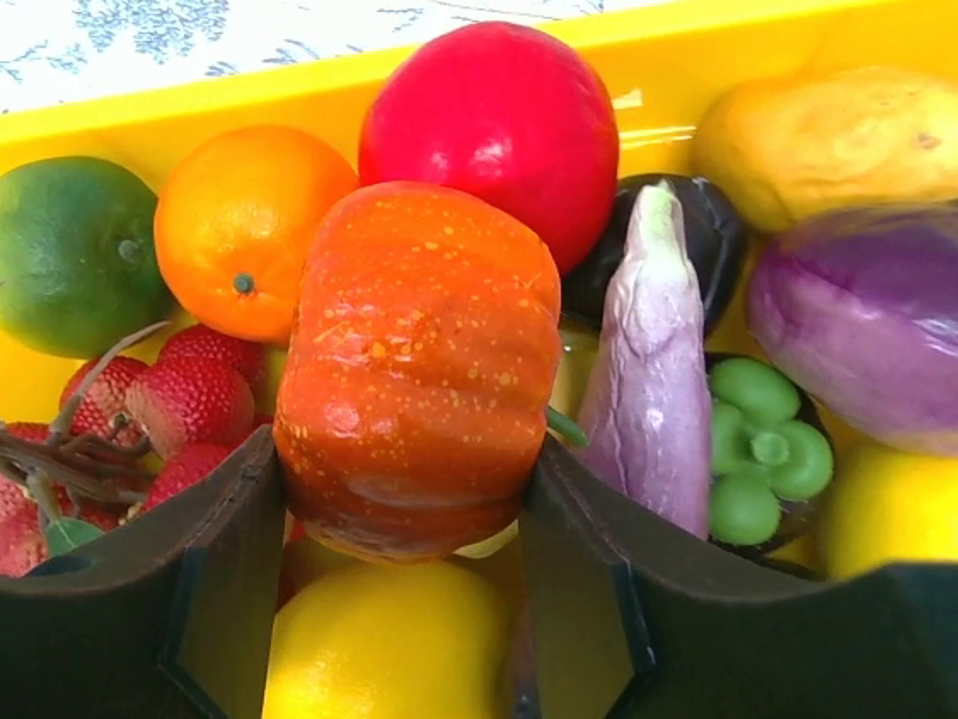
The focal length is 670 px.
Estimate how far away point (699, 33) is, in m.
0.202
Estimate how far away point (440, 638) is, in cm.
19.5
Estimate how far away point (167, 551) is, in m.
0.080
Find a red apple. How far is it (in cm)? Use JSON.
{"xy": [493, 113], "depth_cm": 16.6}
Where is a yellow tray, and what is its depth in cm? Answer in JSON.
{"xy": [669, 57], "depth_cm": 21.2}
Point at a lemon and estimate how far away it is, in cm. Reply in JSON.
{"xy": [387, 653], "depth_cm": 19.3}
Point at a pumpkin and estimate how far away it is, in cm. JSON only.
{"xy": [415, 394], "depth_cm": 11.3}
